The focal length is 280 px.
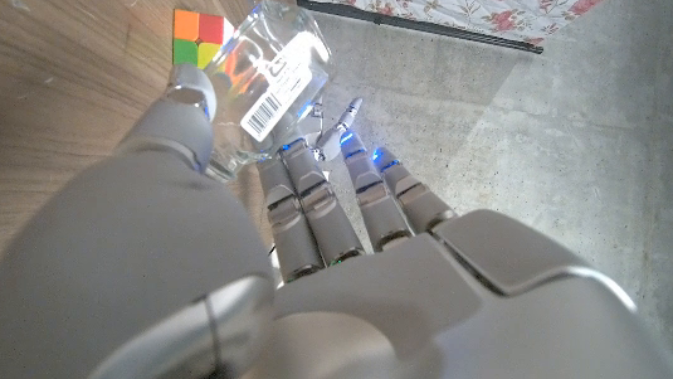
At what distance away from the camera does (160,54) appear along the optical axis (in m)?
0.265

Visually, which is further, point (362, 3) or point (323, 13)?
point (323, 13)

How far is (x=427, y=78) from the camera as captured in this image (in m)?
1.011

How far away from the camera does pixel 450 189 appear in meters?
1.004

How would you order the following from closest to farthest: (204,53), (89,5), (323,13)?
(89,5)
(204,53)
(323,13)

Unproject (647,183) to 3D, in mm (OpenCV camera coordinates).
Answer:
(1177, -22, 1042)

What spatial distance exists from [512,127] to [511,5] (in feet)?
1.273

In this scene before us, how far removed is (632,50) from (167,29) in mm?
1554

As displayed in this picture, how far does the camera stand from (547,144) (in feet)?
3.382

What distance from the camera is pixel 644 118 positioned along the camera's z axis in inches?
41.30

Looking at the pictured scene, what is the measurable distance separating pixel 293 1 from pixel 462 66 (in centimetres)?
62.4

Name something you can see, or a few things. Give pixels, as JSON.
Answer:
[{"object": "clear salt shaker", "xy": [267, 57]}]

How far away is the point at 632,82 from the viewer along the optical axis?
1.052m

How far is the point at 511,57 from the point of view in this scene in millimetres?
1031

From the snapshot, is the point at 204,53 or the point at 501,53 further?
the point at 501,53

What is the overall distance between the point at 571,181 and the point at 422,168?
0.574 meters

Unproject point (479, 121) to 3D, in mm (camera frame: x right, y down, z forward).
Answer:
(525, -228, 1018)

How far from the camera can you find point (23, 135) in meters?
0.159
